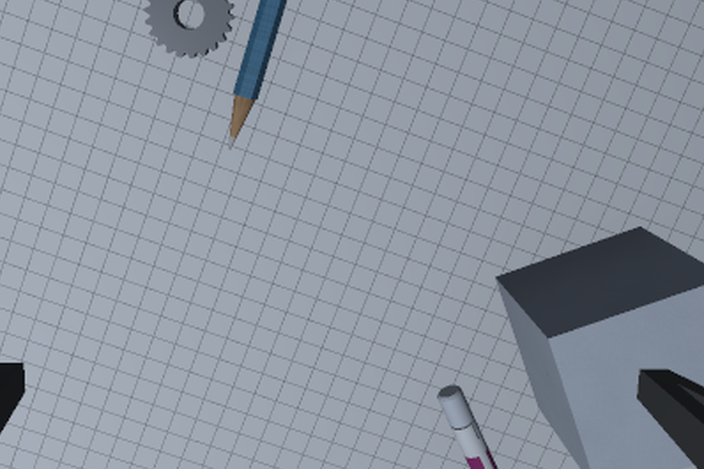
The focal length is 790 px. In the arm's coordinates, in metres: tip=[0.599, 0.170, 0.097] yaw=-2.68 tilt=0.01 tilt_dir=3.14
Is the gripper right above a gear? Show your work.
Gear: pixel (170, 13)
Going straight down, the gripper lands at: (292, 165)
Offset right in the picture ≈ -0.043 m
Offset up in the picture ≈ 0.056 m
Picture right, in the arm's axes = (cos(yaw), sin(yaw)) = (cos(-2.68), sin(-2.68)) = (-0.895, -0.445)
Picture up, in the arm's axes = (-sin(yaw), cos(yaw)) = (0.445, -0.895)
Move = offset right × picture right + offset up × picture up = -0.043 × (-0.895, -0.445) + 0.056 × (0.445, -0.895) = (0.063, -0.031) m
New position = tip + move = (0.599, 0.170) + (0.063, -0.031) = (0.662, 0.139) m
Length of the move = √(0.063² + (-0.031)²) = 0.070 m
Lined up (within 0.02 m)? 0.070 ≥ 0.02, so no
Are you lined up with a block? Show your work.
Block: pixel (604, 342)
Going straight down, the gripper lands at: (292, 165)
Offset right in the picture ≈ 0.098 m
Offset up in the picture ≈ -0.045 m
Picture right, in the arm's axes = (cos(yaw), sin(yaw)) = (cos(-2.68), sin(-2.68)) = (-0.895, -0.445)
Picture up, in the arm's axes = (-sin(yaw), cos(yaw)) = (0.445, -0.895)
Move = offset right × picture right + offset up × picture up = 0.098 × (-0.895, -0.445) + (-0.045) × (0.445, -0.895) = (-0.108, -0.003) m
New position = tip + move = (0.599, 0.170) + (-0.108, -0.003) = (0.491, 0.167) m
Length of the move = √((-0.108)² + (-0.003)²) = 0.108 m
Lined up (within 0.02 m)? 0.108 ≥ 0.02, so no
